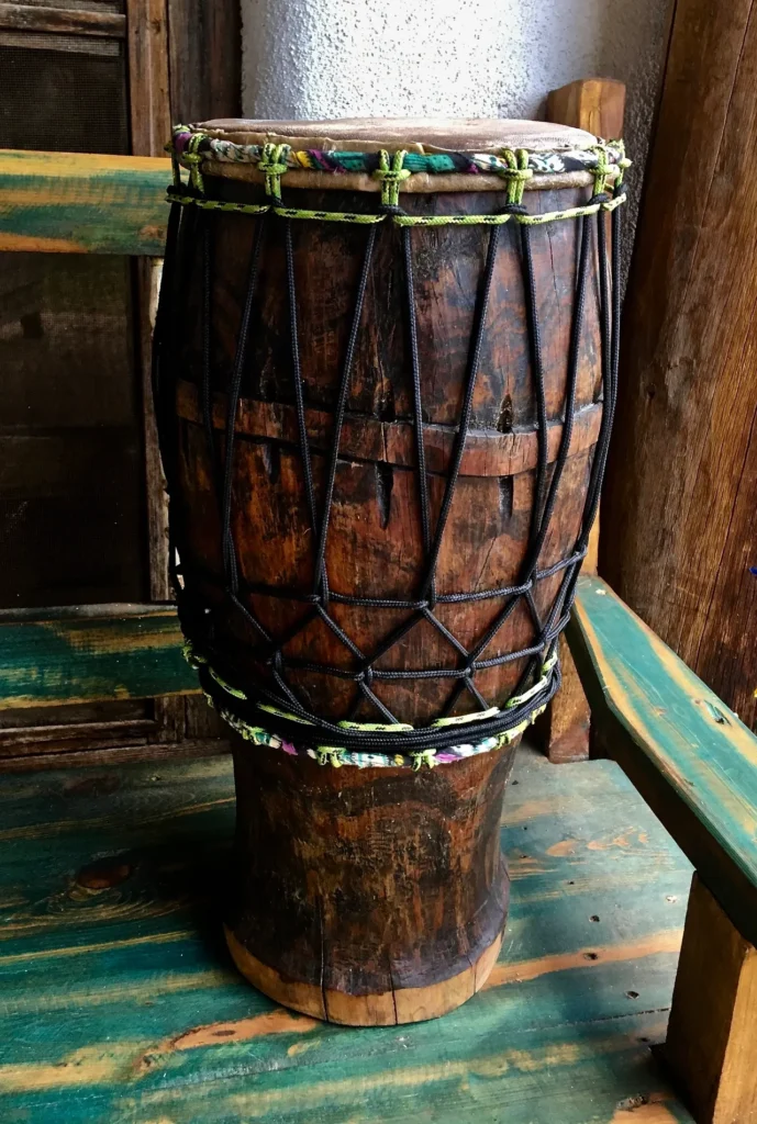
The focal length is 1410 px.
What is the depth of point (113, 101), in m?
1.266
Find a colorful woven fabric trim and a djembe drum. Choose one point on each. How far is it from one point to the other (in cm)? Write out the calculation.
Colorful woven fabric trim: pixel (411, 158), depth ≈ 82.4 cm
Djembe drum: pixel (383, 518), depth ≈ 89.9 cm
Offset in the image plane ≈ 20.8 cm
Depth offset = 89.9 - 82.4 = 7.5 cm
Distance = √(offset in the image plane² + depth offset²) = √(20.8² + 7.5²) = 22.1 cm
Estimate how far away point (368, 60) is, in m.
1.201
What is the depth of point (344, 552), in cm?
91.1
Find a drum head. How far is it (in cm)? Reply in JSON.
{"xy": [407, 134], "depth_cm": 87.3}
